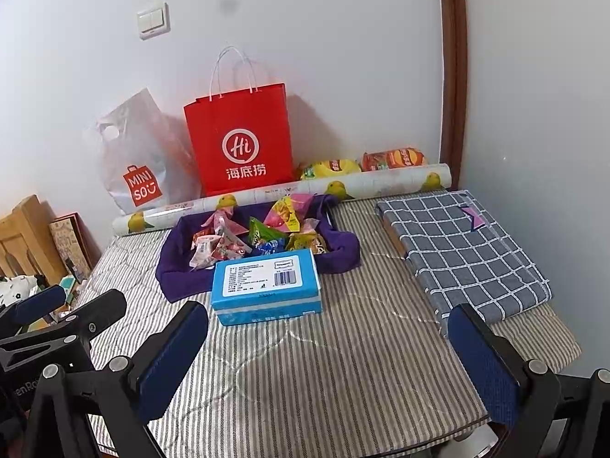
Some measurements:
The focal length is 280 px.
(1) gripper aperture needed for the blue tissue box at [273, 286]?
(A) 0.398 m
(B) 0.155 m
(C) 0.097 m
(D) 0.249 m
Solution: (C)
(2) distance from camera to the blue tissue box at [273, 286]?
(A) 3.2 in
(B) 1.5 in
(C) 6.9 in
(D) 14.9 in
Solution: (D)
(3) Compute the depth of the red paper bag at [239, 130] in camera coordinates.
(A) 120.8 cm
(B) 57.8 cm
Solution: (B)
